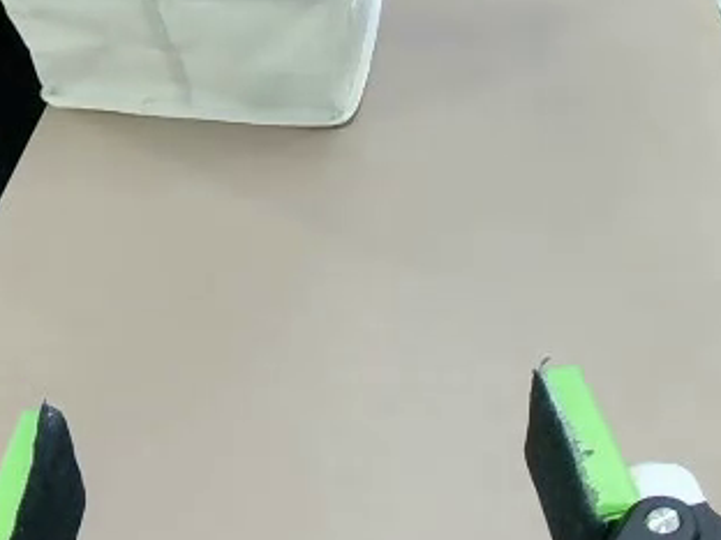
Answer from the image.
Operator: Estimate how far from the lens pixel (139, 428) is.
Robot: 52.7 cm
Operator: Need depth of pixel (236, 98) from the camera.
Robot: 63.8 cm
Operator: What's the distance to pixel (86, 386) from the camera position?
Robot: 54.3 cm
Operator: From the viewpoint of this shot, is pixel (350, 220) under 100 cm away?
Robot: yes
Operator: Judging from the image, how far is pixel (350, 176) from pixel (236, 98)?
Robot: 10.9 cm
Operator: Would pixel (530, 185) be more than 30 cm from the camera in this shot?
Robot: yes
